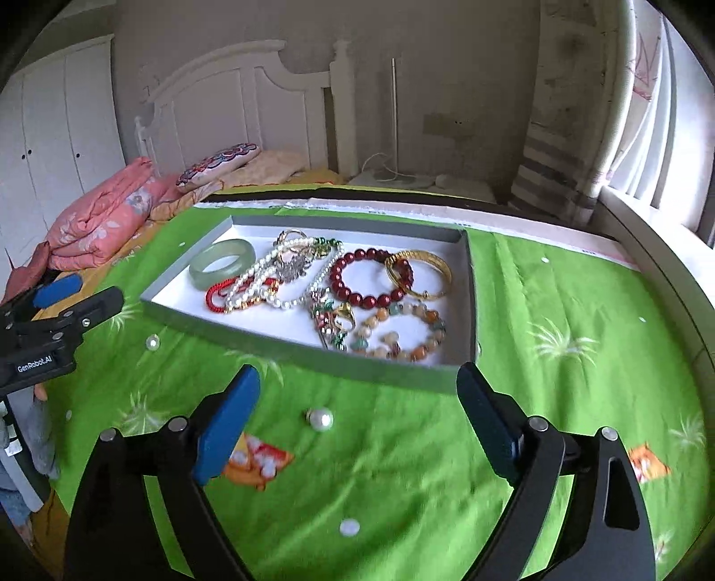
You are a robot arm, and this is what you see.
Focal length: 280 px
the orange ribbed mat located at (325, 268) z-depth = not in the image
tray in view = Y
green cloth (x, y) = (558, 402)
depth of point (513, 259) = 27 cm
